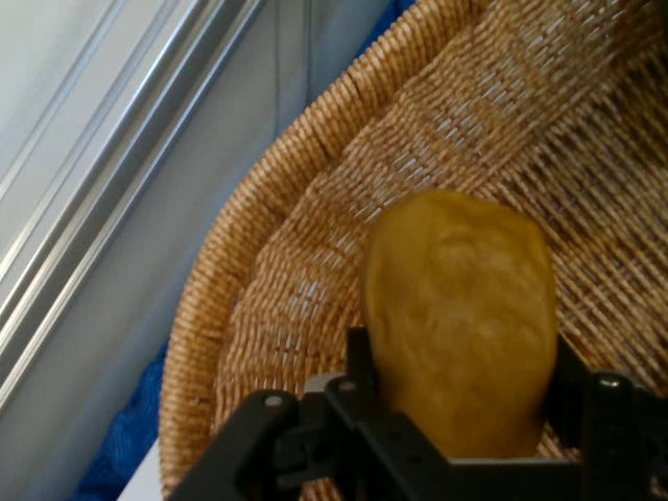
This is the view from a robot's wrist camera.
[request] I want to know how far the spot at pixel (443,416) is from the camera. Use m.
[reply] Maybe 0.148 m.
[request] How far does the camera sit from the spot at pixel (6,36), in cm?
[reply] I'd estimate 38.6 cm.
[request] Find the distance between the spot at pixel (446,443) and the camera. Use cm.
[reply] That's 14.7 cm.
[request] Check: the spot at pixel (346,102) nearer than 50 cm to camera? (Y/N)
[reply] Y
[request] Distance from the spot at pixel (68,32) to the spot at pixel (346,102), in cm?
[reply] Best guess: 23.0 cm.
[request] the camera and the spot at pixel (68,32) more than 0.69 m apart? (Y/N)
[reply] N
